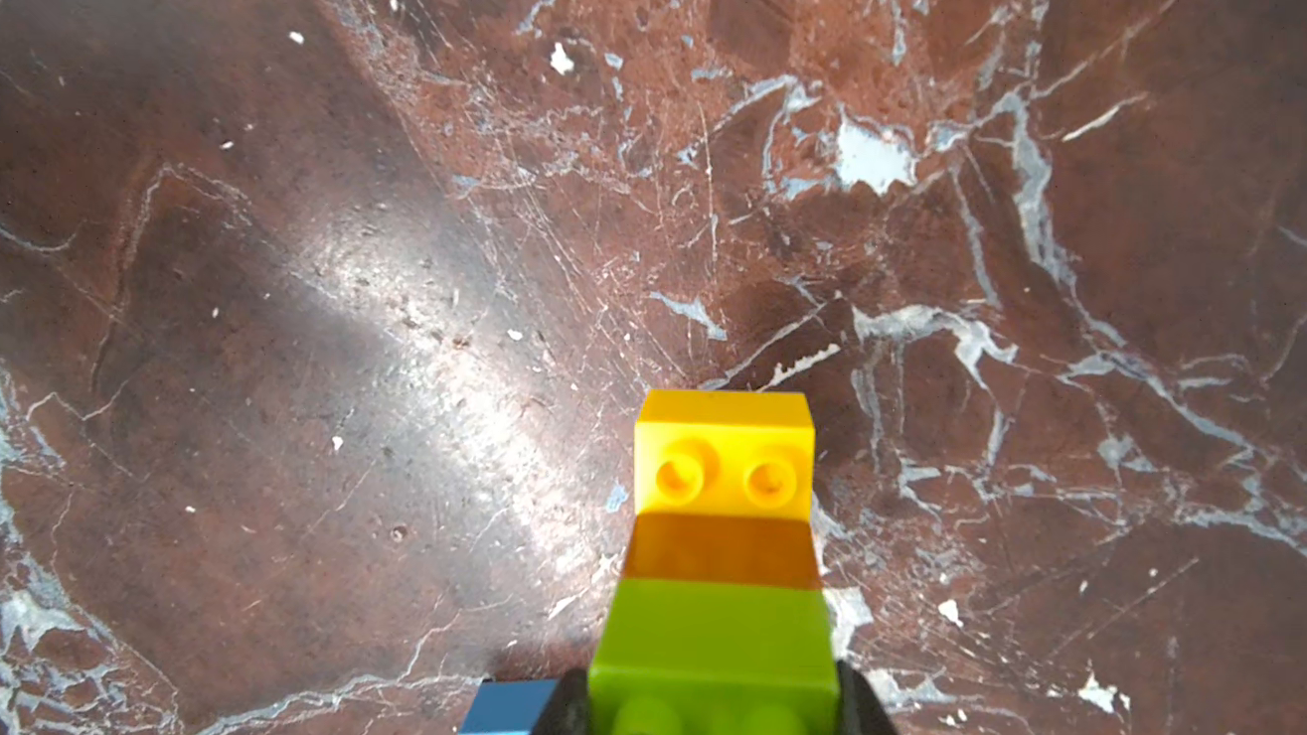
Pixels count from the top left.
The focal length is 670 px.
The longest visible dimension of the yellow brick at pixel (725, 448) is 32 millimeters.
